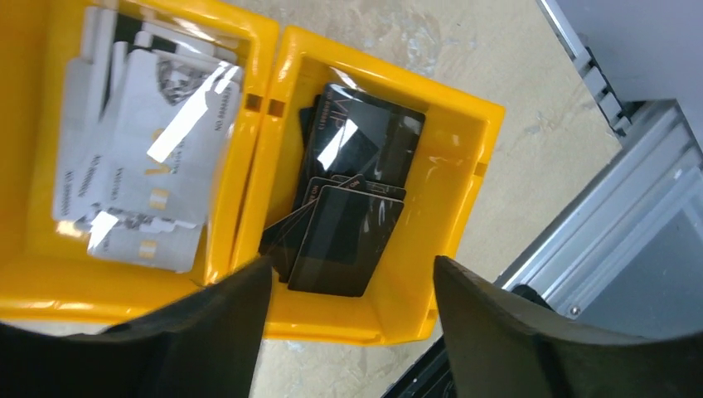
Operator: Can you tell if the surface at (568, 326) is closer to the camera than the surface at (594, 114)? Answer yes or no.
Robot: Yes
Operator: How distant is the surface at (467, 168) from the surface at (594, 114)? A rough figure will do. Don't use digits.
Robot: Seven inches
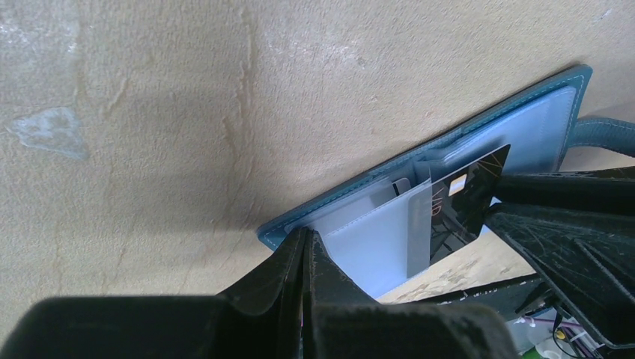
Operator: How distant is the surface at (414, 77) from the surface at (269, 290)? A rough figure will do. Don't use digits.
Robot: Three inches
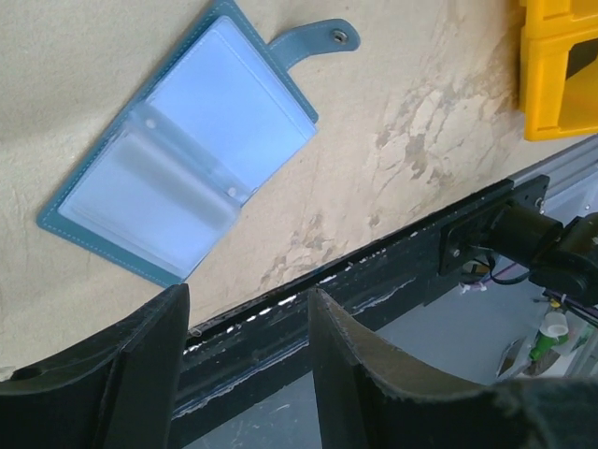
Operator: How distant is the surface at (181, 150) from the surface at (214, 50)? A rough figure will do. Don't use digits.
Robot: Two inches
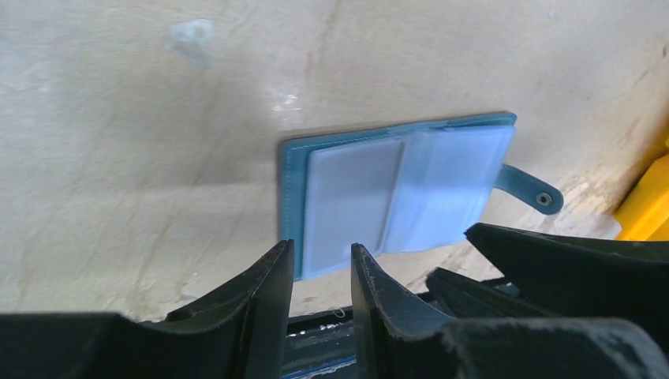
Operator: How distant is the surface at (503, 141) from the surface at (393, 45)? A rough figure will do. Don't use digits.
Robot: Four inches
